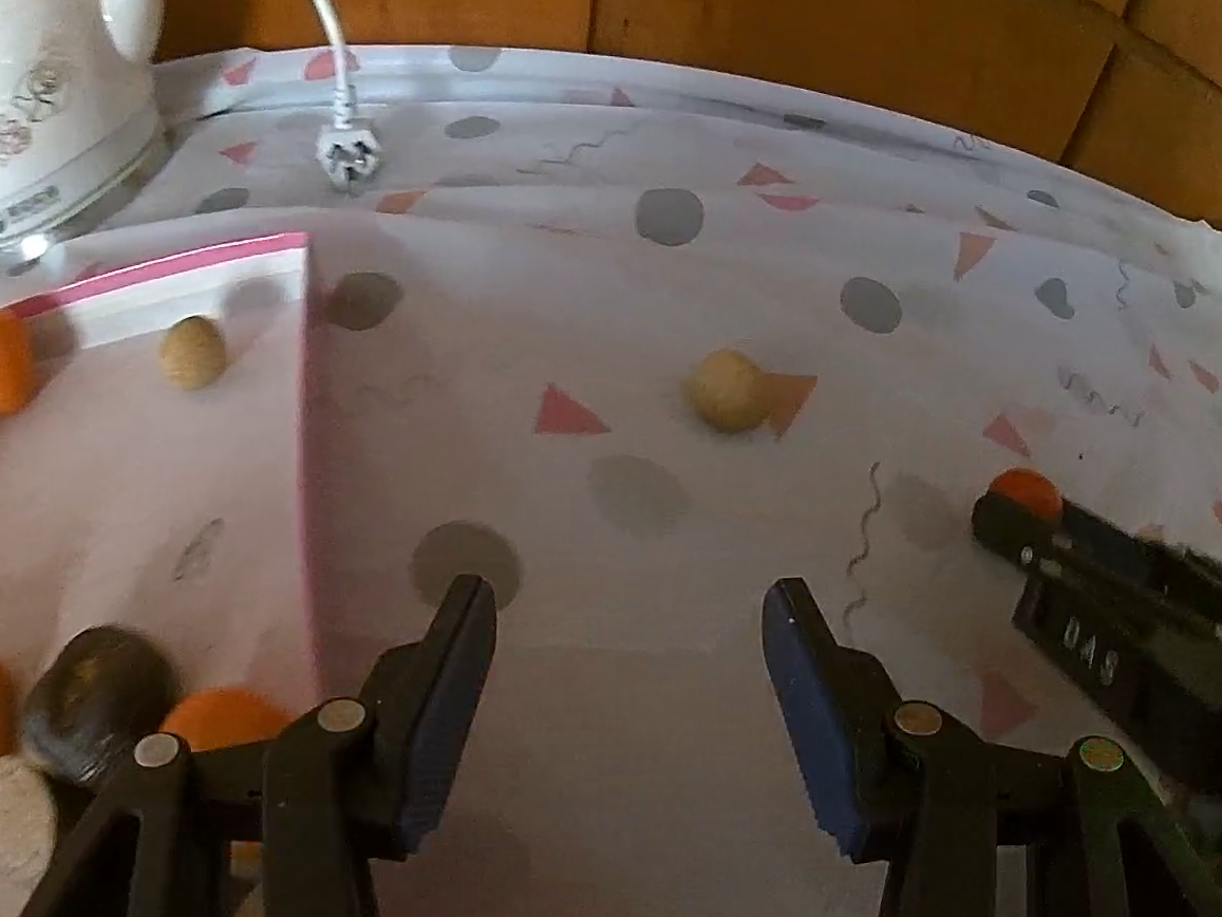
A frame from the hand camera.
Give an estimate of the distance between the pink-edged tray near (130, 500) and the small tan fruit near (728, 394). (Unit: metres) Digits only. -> 0.202
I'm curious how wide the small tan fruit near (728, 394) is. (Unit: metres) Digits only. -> 0.028
